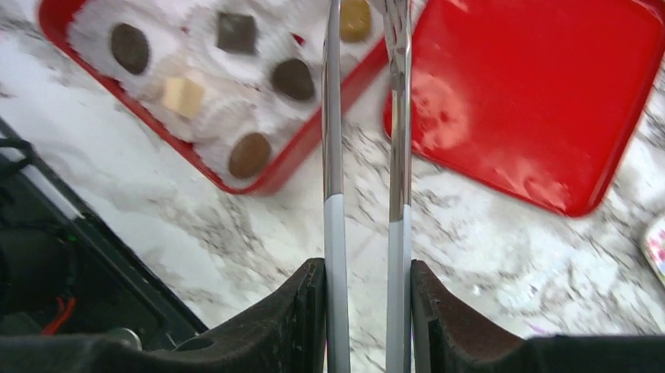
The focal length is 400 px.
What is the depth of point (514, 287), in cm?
31.9
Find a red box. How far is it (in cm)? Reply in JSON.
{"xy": [301, 147], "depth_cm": 28.0}
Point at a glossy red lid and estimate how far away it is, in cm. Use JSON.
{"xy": [536, 65], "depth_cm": 31.0}
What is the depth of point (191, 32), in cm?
28.8
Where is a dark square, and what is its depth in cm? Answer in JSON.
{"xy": [236, 26], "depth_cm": 29.1}
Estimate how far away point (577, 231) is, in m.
0.32
